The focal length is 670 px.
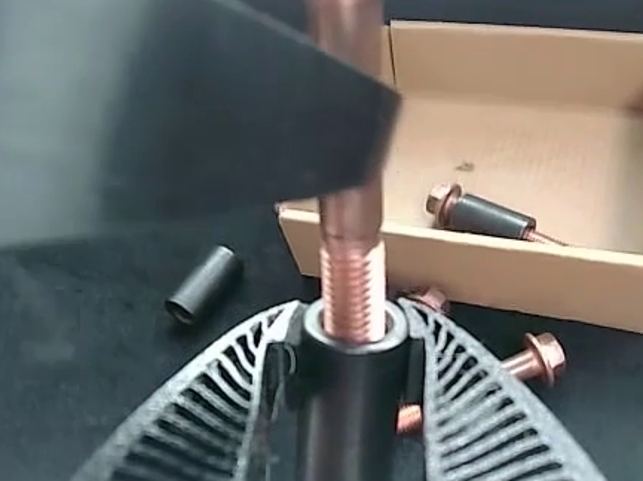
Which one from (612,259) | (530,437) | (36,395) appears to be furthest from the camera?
(36,395)

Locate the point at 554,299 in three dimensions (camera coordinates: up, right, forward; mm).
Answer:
(-24, 96, 275)

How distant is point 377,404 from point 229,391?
29mm

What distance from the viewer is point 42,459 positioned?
29.1 centimetres

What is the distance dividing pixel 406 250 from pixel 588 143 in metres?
0.143

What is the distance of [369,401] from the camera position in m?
0.119

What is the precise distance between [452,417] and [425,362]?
0.048ft

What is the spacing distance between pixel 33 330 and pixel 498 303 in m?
0.226

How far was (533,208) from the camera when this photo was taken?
332mm

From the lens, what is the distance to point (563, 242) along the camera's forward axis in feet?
1.020

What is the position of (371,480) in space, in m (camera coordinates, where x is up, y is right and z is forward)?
(-0.045, 0.010, 0.128)

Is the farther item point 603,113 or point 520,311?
point 603,113

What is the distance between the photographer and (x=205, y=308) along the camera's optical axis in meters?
0.321

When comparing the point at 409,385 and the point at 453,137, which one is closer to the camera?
the point at 409,385

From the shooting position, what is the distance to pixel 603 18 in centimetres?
45.3

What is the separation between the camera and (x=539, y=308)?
0.928ft

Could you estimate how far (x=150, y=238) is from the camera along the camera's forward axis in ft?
1.243

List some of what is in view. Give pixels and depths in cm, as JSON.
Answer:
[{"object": "sleeve", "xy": [345, 432], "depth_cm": 12.2}]
